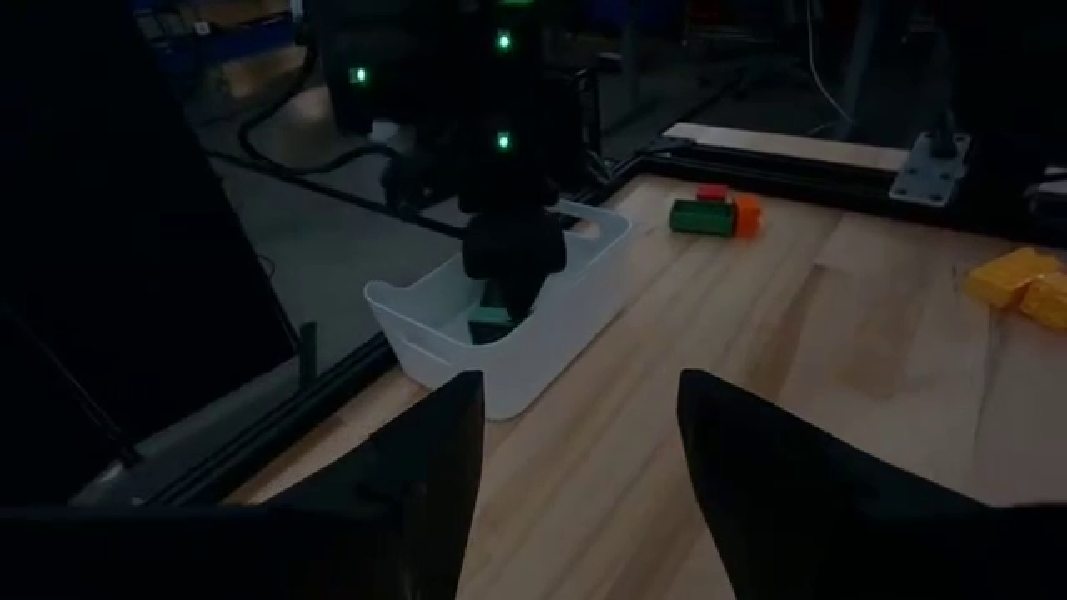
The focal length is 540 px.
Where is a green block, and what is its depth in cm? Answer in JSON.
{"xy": [697, 217], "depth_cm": 56.9}
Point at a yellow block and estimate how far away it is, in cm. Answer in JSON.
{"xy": [997, 282], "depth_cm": 42.8}
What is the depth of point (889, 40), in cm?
314.7
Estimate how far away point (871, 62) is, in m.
2.956
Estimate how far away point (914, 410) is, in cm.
36.2
